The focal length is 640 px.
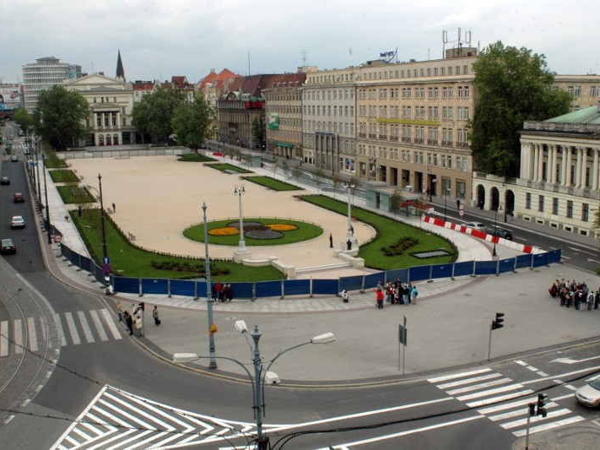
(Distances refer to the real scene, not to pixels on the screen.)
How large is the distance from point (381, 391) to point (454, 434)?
427cm

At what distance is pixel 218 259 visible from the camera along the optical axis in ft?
159

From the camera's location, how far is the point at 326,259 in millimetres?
48624

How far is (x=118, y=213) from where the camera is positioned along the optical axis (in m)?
69.5

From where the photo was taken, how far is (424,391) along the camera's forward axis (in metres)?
26.4

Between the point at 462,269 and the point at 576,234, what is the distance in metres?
20.8

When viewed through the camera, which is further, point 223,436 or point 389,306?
point 389,306

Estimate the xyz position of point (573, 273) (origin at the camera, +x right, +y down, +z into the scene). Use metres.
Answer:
(19.26, 3.45, 45.27)

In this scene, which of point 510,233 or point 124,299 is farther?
point 510,233

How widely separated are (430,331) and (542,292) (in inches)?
436

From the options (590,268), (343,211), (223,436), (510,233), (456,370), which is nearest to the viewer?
(223,436)

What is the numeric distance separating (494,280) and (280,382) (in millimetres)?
21501

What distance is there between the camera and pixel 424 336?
108 ft

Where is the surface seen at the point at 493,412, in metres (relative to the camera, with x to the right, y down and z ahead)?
(7.34, 7.12, 24.42)

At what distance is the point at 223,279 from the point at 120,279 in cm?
672

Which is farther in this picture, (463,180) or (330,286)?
(463,180)

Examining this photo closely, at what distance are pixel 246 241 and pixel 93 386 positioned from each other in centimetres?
2833

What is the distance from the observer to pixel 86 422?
2399 cm

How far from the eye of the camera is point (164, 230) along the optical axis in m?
59.9

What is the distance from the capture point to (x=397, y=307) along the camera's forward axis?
1489 inches

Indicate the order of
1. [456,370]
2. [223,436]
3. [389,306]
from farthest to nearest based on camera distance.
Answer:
1. [389,306]
2. [456,370]
3. [223,436]

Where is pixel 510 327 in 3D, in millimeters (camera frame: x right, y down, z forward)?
(11164, 5426, 34149)

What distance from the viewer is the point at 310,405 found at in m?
25.2
